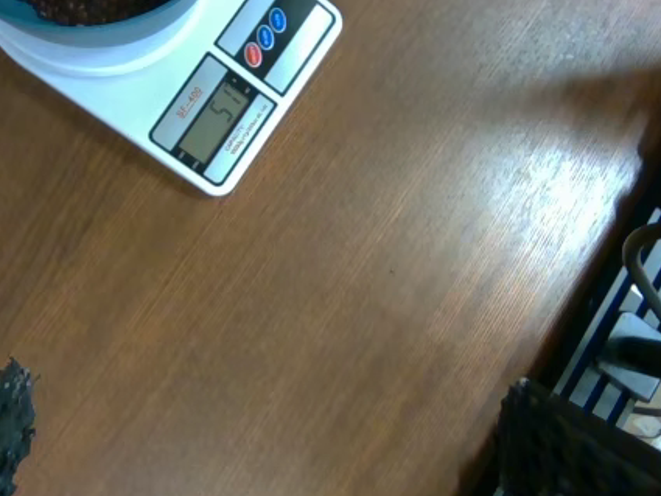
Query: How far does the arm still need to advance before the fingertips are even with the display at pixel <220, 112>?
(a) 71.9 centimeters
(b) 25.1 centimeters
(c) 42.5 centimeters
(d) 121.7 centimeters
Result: b
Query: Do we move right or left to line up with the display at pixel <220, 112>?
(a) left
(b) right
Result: a
